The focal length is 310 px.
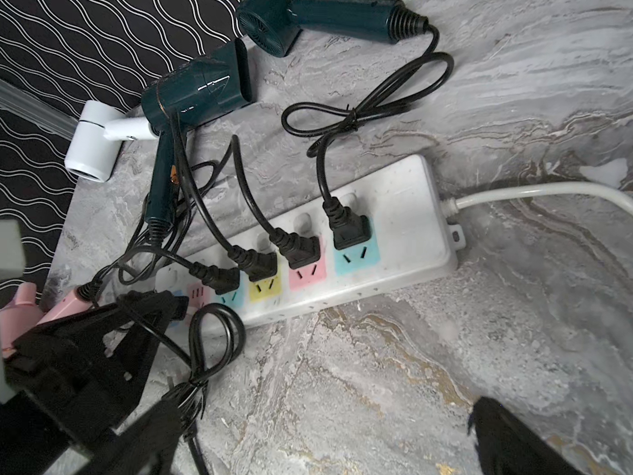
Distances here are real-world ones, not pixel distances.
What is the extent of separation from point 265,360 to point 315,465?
0.278 ft

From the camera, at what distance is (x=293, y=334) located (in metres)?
0.260

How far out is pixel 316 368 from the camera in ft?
0.783

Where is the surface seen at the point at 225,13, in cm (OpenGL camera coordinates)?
(-13.5, 31.3, -47.2)

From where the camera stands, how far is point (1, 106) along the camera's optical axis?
636 millimetres

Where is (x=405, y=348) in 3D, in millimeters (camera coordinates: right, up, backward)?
(61, -71, -206)

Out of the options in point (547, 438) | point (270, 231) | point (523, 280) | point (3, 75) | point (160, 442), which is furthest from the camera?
point (3, 75)

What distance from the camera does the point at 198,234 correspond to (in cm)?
37.5

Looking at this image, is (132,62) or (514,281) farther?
(132,62)

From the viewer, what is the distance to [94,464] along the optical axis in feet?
0.214

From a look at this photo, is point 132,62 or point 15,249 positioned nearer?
point 15,249

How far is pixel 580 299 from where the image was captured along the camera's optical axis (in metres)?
0.163

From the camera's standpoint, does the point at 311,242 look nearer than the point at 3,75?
Yes

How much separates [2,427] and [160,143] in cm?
30.8

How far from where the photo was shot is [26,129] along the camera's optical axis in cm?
66.7

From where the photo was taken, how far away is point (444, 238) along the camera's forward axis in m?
0.186

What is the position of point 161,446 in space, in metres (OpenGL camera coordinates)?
(-0.040, -0.051, -0.081)

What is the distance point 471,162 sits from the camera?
0.717 feet

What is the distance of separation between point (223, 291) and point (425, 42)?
274mm

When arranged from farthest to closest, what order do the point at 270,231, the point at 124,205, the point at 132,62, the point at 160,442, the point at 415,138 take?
the point at 132,62, the point at 124,205, the point at 415,138, the point at 270,231, the point at 160,442

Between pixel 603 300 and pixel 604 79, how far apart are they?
13.1 centimetres

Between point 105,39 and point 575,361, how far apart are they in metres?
0.720

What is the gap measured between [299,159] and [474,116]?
0.163 m
